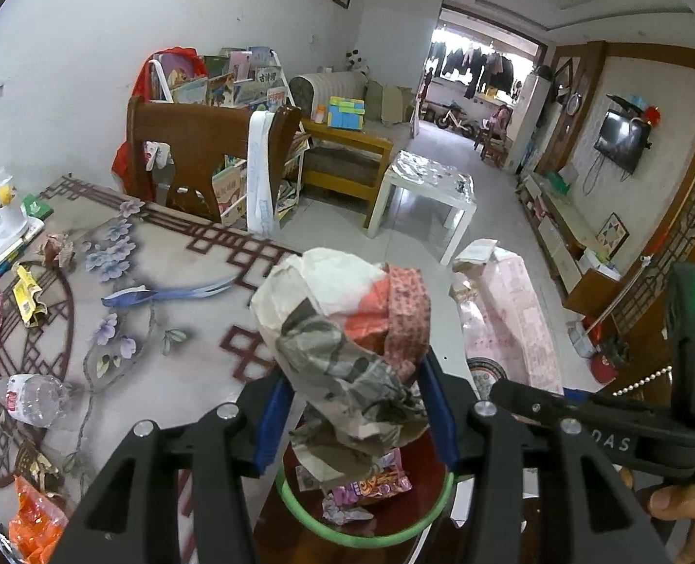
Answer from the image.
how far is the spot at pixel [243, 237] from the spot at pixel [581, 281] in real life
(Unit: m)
2.12
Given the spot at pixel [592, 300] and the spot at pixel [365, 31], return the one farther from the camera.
spot at pixel [365, 31]
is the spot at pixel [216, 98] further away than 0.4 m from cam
Yes.
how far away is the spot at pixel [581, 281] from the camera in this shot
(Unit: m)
1.61
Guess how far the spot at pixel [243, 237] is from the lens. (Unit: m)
0.47
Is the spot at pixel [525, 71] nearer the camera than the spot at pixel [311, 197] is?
No.
